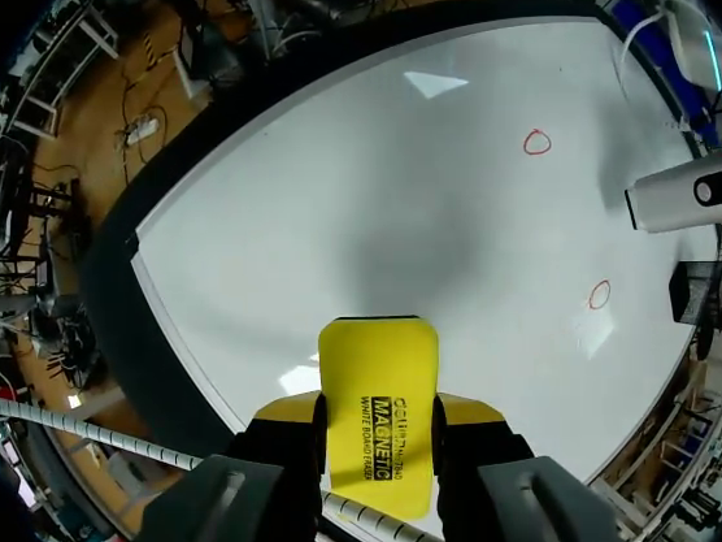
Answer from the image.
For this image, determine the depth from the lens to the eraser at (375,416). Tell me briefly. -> That's 0.092m.
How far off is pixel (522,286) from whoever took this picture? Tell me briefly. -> About 0.197m from the camera.
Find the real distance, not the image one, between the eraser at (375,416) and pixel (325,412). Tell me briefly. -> Estimated: 0.019m.
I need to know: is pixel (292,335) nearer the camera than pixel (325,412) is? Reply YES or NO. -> NO
